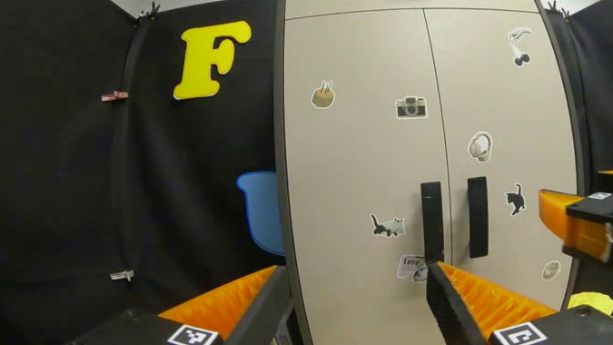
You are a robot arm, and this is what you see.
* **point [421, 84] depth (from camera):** 411 millimetres.
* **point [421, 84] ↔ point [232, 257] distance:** 795 millimetres.
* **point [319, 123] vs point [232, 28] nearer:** Point [319, 123].
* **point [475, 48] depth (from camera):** 387 millimetres.
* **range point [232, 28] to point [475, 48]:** 816 millimetres.
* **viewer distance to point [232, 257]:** 890 millimetres.
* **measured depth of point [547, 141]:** 360 millimetres.
